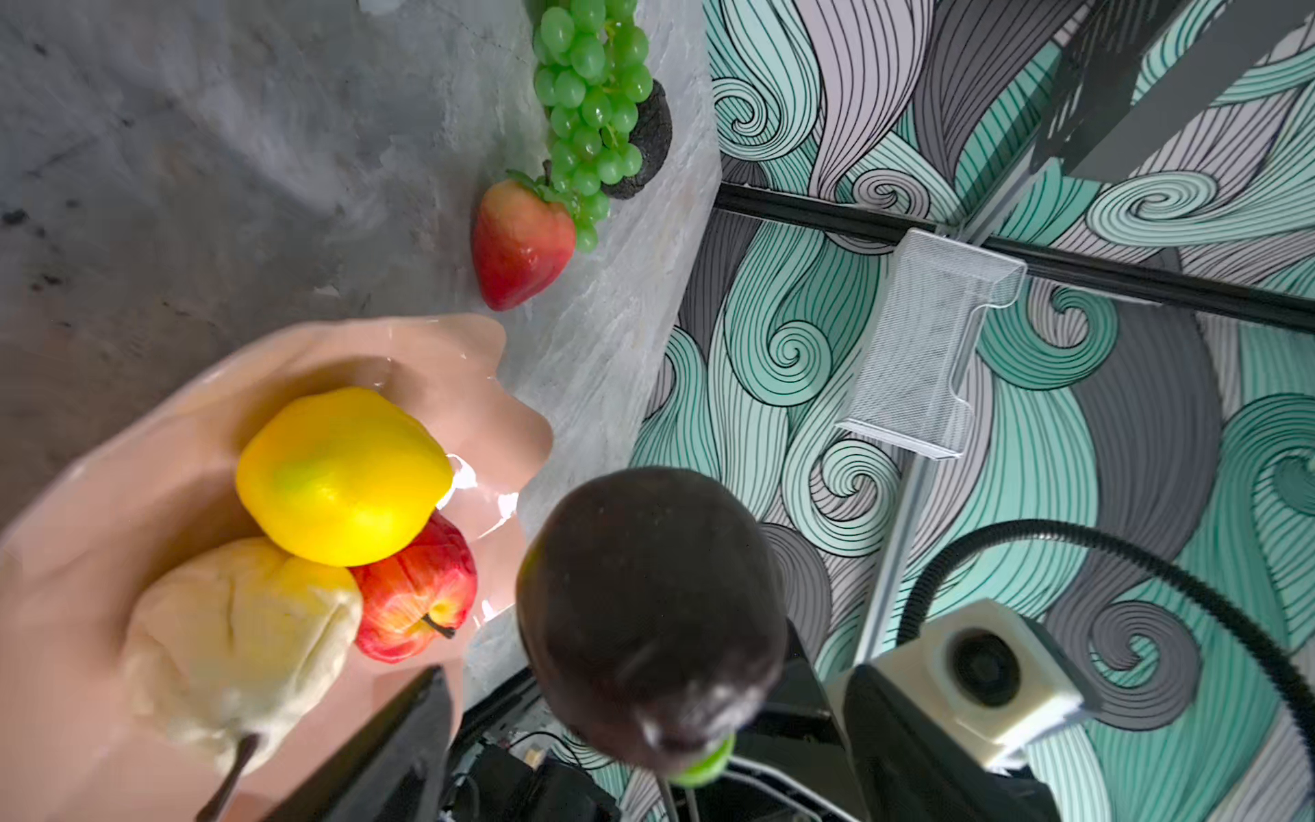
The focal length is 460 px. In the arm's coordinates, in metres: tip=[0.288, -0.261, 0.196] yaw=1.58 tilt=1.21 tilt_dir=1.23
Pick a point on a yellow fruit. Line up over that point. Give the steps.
Yellow fruit: at (344, 472)
Where the gripper would land: (162, 468)
Gap right in the image ~ 0.026 m
Gap up in the image ~ -0.015 m
Image right, in the arm's axes = (cos(yaw), sin(yaw)) = (cos(1.58), sin(1.58)) = (-0.009, 1.000)
Image up, in the arm's axes = (-sin(yaw), cos(yaw)) = (-1.000, -0.009)
Move = gap right * image right + gap up * image up = 0.026 * (-0.009, 1.000) + (-0.015) * (-1.000, -0.009) = (0.015, 0.026) m
Goal = tip + move = (0.288, -0.261) + (0.015, 0.026) = (0.303, -0.235) m
Length of the move = sqrt(0.015**2 + 0.026**2) = 0.030 m
Lined up to begin with (within 0.02 m)? 0.030 >= 0.02, so no
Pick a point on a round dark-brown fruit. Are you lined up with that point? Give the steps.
Round dark-brown fruit: at (650, 612)
Where the gripper would land: (162, 468)
Gap right in the image ~ 0.006 m
Gap up in the image ~ 0.022 m (measured in the arm's xy plane; from this camera angle, the point appears below the landing spot)
Image right, in the arm's axes = (cos(yaw), sin(yaw)) = (cos(1.58), sin(1.58)) = (-0.009, 1.000)
Image up, in the arm's axes = (-sin(yaw), cos(yaw)) = (-1.000, -0.009)
Move = gap right * image right + gap up * image up = 0.006 * (-0.009, 1.000) + 0.022 * (-1.000, -0.009) = (-0.022, 0.006) m
Goal = tip + move = (0.288, -0.261) + (-0.022, 0.006) = (0.266, -0.255) m
Length of the move = sqrt((-0.022)**2 + 0.006**2) = 0.023 m
Lined up (within 0.02 m)? 0.023 >= 0.02, so no
